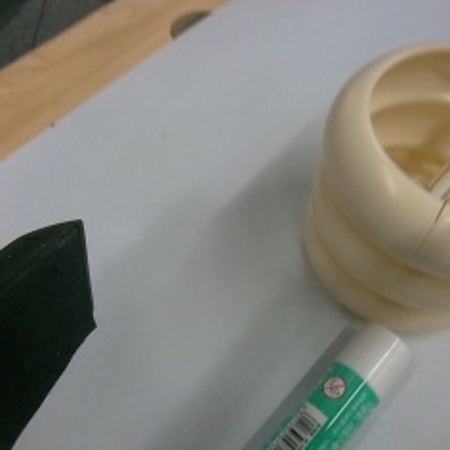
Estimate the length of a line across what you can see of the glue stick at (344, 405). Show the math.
Real size ~ 2.5 cm
Opposite edges: (316, 381), (364, 422)
Size in pixels = sqrt((364 - 316)**2 + (422 - 381)**2) = 63 px
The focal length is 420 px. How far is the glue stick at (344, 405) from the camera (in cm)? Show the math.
Depth = focal length * real size / size in pixels = 420 * 2.5 / 63 = 16.7 cm
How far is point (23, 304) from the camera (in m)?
0.07
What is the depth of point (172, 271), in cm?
22.1
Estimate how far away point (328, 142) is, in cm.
15.6
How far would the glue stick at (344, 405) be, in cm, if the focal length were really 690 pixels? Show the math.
Depth = focal length * real size / size in pixels = 690 * 2.5 / 63 = 27.4 cm
